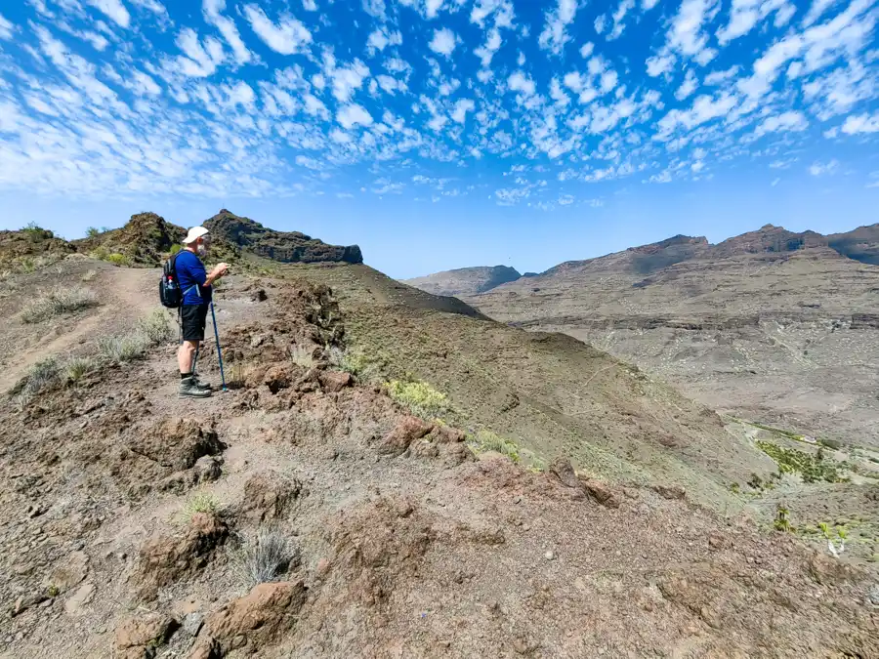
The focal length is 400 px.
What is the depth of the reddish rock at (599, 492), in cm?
392.4
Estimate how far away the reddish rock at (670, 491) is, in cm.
454.3
